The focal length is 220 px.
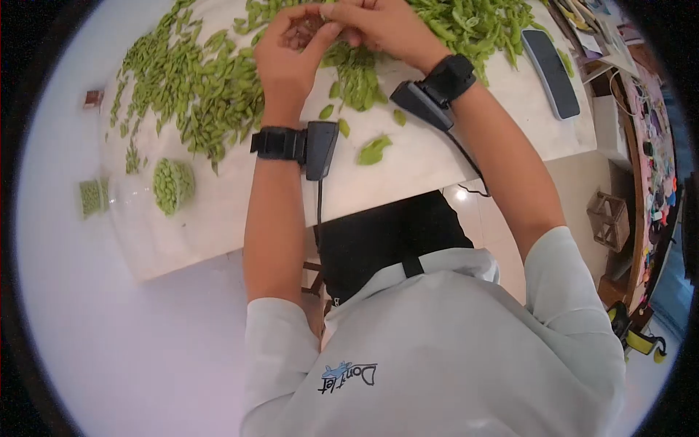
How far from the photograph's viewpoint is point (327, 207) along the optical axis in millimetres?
297

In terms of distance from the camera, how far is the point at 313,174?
25.0cm

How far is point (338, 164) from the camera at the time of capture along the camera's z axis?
0.892 ft

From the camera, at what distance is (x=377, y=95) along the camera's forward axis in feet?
0.77

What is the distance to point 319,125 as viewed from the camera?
0.787ft

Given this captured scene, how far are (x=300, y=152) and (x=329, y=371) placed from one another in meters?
0.25

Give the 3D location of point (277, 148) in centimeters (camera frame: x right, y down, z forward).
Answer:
(-8.9, -8.7, 22.2)

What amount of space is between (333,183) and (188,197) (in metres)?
0.25

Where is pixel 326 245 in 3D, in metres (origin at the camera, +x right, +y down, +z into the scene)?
(-0.060, 0.031, 0.420)

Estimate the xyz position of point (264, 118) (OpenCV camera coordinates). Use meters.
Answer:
(-0.103, -0.120, 0.207)

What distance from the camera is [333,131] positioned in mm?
244

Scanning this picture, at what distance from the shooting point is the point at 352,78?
9.04 inches

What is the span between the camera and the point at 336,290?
41.6cm

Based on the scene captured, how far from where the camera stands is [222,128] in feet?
0.87
